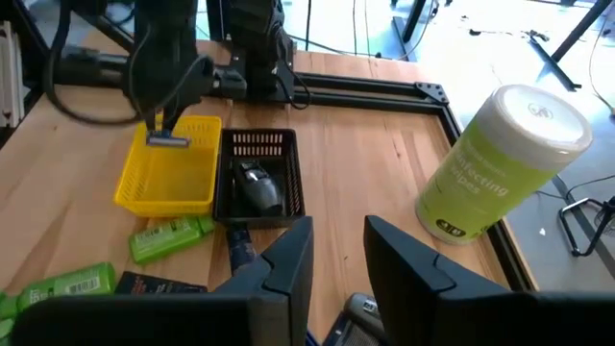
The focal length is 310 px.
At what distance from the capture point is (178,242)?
378 mm

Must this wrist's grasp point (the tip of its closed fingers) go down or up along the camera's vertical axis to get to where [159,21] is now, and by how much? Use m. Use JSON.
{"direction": "up", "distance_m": 0.160}

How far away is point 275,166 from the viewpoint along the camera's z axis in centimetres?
48.8

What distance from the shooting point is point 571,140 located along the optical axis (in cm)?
29.9

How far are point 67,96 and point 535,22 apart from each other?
3.878 meters

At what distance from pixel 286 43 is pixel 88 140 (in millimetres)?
345

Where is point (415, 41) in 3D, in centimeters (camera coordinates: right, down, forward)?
(81.4, -105.1, 247.8)

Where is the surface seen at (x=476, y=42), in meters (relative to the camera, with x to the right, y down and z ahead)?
(1.386, -1.114, 2.636)

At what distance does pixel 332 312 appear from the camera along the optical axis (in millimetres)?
372

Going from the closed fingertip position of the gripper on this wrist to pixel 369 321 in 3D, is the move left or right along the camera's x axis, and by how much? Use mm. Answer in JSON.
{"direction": "right", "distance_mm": 52}

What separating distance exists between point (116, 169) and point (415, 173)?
46.6 cm

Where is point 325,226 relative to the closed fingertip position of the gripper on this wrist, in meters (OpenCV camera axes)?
(0.006, 0.057, 0.334)

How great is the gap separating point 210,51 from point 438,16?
282.9 centimetres

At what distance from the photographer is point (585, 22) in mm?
2393

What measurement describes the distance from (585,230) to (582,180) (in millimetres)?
374

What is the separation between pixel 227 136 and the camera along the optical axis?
46.1cm

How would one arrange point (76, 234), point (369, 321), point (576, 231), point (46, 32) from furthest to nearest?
point (576, 231) → point (46, 32) → point (76, 234) → point (369, 321)

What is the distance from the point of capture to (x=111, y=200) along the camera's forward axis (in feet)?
1.373

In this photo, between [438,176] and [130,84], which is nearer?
[130,84]

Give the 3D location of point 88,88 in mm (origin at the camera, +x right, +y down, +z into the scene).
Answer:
(-392, -147, 536)

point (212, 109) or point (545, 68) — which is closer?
point (212, 109)

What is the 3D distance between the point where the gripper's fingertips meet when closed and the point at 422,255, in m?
0.039

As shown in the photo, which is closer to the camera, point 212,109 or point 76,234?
point 76,234

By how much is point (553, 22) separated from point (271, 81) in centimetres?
380.1

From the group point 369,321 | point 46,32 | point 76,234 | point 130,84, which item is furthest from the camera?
point 46,32

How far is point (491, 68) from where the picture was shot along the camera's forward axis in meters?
2.417

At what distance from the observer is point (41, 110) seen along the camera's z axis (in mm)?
494
